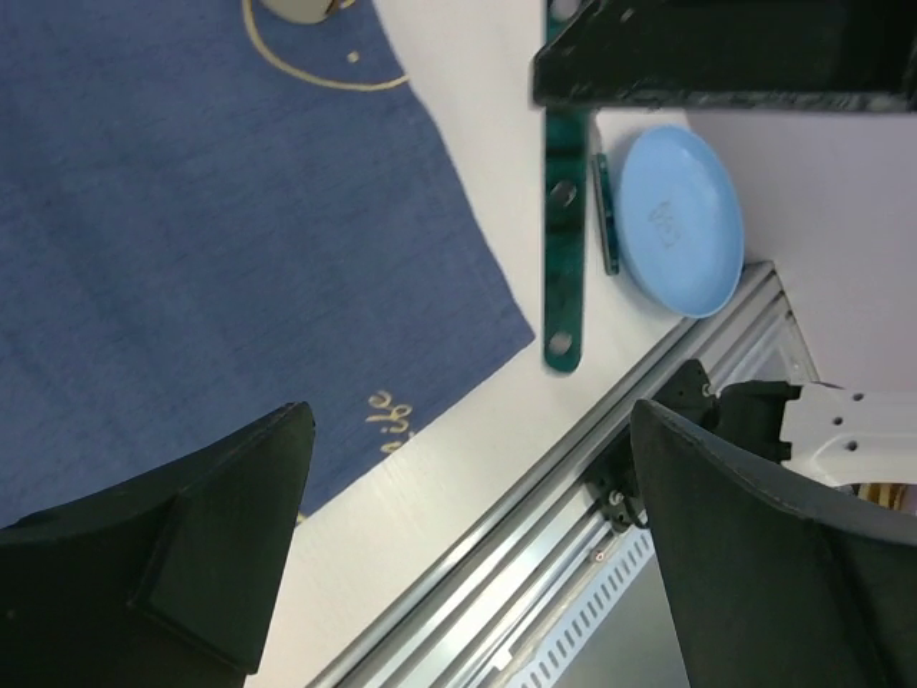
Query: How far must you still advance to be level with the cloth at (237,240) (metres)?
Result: roughly 0.188 metres
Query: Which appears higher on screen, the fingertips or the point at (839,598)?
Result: the fingertips
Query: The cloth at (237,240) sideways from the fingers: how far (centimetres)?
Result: left by 14.4 centimetres
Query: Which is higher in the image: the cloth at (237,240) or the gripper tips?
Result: the cloth at (237,240)
